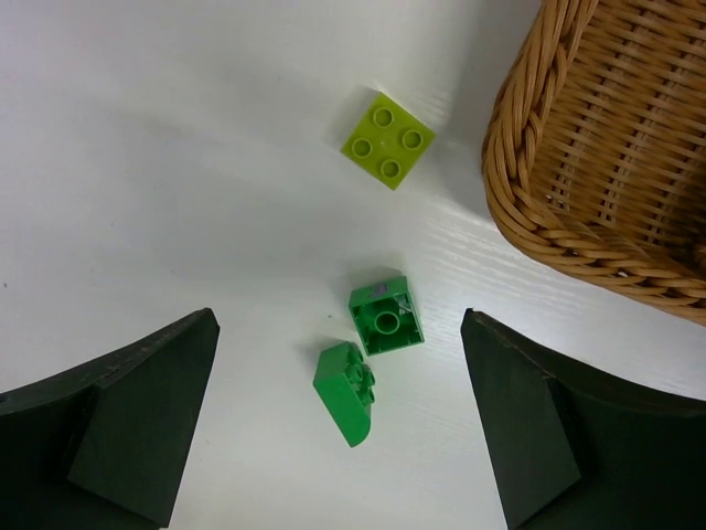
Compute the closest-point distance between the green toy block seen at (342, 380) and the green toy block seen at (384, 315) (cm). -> 0.9
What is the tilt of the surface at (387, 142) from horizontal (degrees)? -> 4
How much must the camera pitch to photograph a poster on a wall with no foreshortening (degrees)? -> 69
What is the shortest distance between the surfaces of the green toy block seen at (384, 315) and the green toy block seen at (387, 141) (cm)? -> 4.9
